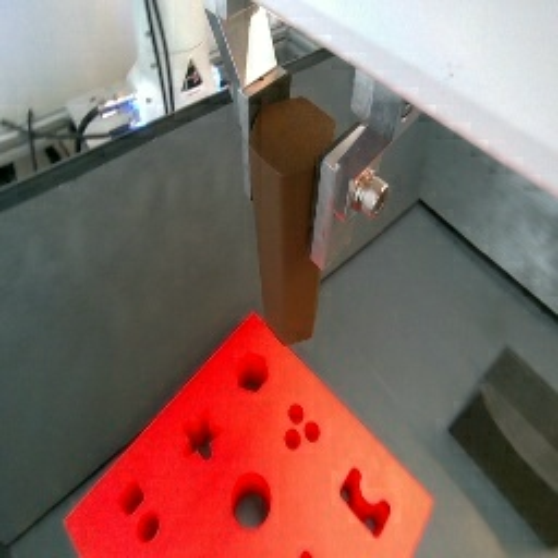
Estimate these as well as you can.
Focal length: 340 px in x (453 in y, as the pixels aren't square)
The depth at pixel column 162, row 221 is 37.3 cm.
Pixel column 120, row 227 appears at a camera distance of 35.2 cm.
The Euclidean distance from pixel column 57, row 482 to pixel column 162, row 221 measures 22.2 cm.
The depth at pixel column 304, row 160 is 11.9 cm.
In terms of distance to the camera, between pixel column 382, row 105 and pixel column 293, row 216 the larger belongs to pixel column 293, row 216.
